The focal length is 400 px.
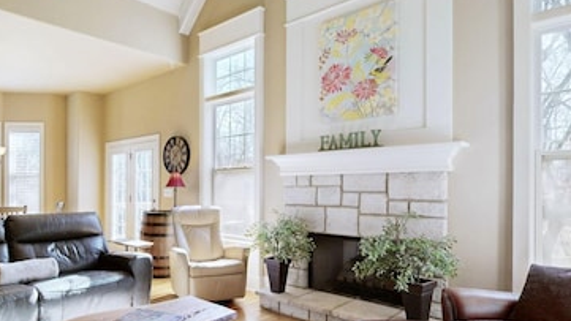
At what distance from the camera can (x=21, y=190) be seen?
6218 mm

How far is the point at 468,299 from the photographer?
8.36ft

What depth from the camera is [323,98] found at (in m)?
4.10

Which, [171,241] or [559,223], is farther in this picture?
[171,241]

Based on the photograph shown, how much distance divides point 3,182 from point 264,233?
498 cm

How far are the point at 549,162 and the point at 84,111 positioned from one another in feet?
20.4

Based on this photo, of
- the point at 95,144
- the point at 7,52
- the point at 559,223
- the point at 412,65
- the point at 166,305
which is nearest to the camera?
the point at 166,305

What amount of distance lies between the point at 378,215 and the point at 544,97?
1434 mm

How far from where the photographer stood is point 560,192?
3.08 metres

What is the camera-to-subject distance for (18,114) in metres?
6.28

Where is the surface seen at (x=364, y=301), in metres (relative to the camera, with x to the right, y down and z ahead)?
(0.68, 1.28, 3.76)

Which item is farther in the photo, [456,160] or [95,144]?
[95,144]

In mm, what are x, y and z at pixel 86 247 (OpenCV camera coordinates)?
(-1792, 779, 3318)

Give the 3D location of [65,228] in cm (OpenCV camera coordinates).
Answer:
(-195, 60, 325)

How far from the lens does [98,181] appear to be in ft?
21.5

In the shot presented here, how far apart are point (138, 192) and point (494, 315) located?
16.5ft

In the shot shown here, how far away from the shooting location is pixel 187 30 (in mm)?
5331

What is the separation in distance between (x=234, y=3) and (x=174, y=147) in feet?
6.51

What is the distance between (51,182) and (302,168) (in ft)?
15.7

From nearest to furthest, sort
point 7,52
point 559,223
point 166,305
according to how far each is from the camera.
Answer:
point 166,305
point 559,223
point 7,52

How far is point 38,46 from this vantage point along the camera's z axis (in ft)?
14.3

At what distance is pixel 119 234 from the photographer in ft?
21.0

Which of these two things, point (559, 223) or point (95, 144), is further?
point (95, 144)
